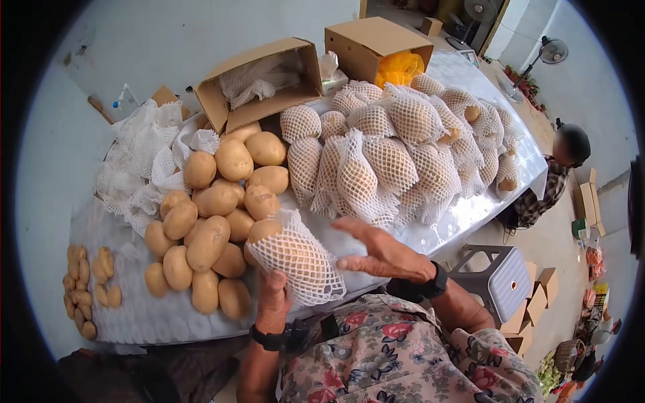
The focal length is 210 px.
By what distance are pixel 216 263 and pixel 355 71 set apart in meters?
0.64

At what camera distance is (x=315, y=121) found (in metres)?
0.44

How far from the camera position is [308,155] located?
0.43m

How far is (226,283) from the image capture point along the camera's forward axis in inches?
14.48

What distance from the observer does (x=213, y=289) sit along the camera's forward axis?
36.7 cm

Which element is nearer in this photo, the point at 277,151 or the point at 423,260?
the point at 423,260

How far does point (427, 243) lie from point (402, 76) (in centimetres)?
47.7

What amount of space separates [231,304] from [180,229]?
181 millimetres

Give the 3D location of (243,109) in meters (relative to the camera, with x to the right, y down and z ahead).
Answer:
(-0.243, -0.275, 0.495)

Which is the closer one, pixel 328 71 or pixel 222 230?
pixel 222 230

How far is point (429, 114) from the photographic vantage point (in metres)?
0.33

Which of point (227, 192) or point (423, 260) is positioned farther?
point (227, 192)

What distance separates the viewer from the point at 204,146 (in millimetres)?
365

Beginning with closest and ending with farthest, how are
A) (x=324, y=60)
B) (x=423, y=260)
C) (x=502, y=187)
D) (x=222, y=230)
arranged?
(x=423, y=260) → (x=222, y=230) → (x=502, y=187) → (x=324, y=60)

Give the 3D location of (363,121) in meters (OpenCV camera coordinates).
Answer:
(0.066, -0.173, 0.388)

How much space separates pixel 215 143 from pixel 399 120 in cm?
38.7

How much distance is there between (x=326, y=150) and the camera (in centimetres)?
42.0

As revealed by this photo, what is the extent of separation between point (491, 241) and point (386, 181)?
1308mm

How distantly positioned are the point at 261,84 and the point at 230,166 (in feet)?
0.80

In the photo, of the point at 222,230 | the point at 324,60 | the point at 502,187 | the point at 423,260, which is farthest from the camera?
the point at 324,60

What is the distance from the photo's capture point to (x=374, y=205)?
0.37 m

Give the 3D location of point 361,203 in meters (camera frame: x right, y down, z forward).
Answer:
(0.055, -0.007, 0.365)

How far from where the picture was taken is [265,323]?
10.73 inches
